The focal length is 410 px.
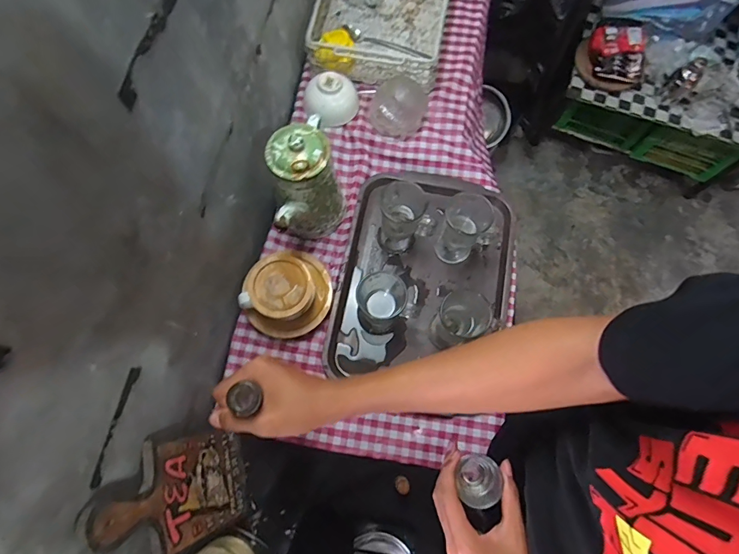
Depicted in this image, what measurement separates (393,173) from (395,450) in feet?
1.70

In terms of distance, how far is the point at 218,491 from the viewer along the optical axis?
1.931ft

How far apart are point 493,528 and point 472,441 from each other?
294 mm

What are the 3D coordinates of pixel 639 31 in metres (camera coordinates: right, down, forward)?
(0.819, -0.746, 1.237)

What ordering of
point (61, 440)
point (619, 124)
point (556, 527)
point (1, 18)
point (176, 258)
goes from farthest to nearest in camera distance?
point (619, 124), point (176, 258), point (61, 440), point (556, 527), point (1, 18)

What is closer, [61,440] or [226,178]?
[61,440]

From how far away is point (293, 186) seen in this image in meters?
0.64

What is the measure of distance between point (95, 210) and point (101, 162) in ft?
0.14

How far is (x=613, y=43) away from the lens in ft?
4.12

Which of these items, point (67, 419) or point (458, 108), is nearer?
point (67, 419)

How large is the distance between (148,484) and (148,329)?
0.600 feet

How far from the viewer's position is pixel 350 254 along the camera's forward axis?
30.10 inches

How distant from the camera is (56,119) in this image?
0.30 m

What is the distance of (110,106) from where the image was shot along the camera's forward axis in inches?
13.85

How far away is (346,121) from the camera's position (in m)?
0.81

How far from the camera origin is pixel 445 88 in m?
0.83

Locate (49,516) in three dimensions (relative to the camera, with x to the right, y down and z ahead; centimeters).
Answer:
(-28.9, 21.6, 36.7)

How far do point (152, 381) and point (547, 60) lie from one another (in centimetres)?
135.1

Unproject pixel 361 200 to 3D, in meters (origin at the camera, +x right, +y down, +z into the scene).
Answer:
(-0.015, -0.148, 0.794)

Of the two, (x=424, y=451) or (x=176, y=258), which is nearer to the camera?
(x=176, y=258)

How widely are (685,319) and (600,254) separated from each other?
1521 mm

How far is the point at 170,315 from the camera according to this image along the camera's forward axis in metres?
0.51

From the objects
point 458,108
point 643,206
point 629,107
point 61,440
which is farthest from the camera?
point 643,206
